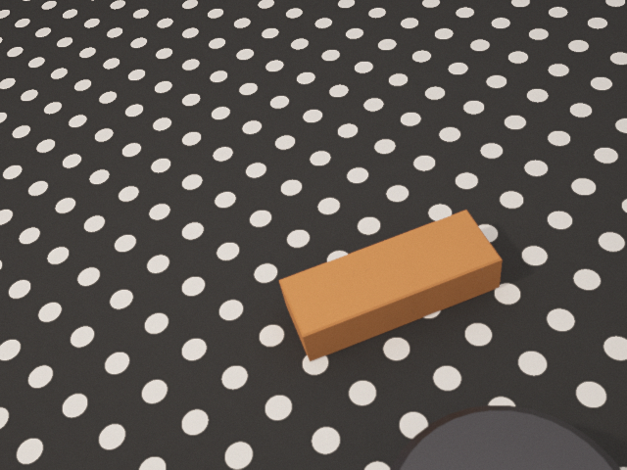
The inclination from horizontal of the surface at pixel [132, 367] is 0°.
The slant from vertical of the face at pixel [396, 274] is 90°.
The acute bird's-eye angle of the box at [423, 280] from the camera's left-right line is 20°.
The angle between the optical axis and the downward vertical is 40°.
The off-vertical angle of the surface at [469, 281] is 0°.
